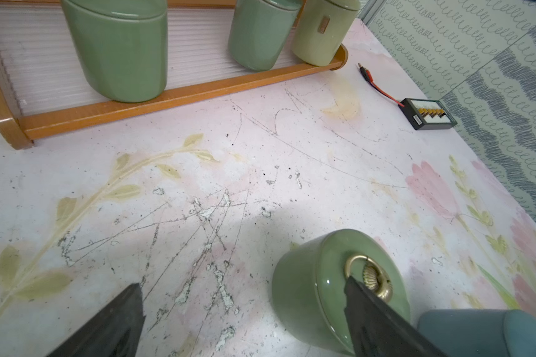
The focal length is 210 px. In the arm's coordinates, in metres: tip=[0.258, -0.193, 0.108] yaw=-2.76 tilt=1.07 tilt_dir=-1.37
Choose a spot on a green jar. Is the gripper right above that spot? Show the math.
Green jar: at (117, 25)
Where the gripper would land: (208, 307)
Gap right in the picture ≈ -0.098 m
Gap up in the picture ≈ 0.158 m
Picture right, in the arm's axes = (cos(yaw), sin(yaw)) = (cos(-2.76), sin(-2.76)) = (-0.928, -0.372)
Picture up, in the arm's axes = (-sin(yaw), cos(yaw)) = (0.372, -0.928)
Move = gap right * picture right + gap up * picture up = -0.098 * (-0.928, -0.372) + 0.158 * (0.372, -0.928) = (0.150, -0.110) m
New position = tip + move = (0.258, -0.193) + (0.150, -0.110) = (0.408, -0.303) m
Length of the move = sqrt(0.150^2 + (-0.110)^2) = 0.186 m
Lined up (within 0.02 m)? 0.186 >= 0.02, so no
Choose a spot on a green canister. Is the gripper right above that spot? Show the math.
Green canister: at (313, 270)
Where the gripper would land: (208, 307)
Gap right in the picture ≈ 0.055 m
Gap up in the picture ≈ 0.017 m
Picture right, in the arm's axes = (cos(yaw), sin(yaw)) = (cos(-2.76), sin(-2.76)) = (-0.928, -0.372)
Picture up, in the arm's axes = (-sin(yaw), cos(yaw)) = (0.372, -0.928)
Move = gap right * picture right + gap up * picture up = 0.055 * (-0.928, -0.372) + 0.017 * (0.372, -0.928) = (-0.045, -0.036) m
New position = tip + move = (0.258, -0.193) + (-0.045, -0.036) = (0.213, -0.229) m
Length of the move = sqrt((-0.045)^2 + (-0.036)^2) = 0.058 m
Lined up (within 0.02 m)? 0.058 >= 0.02, so no
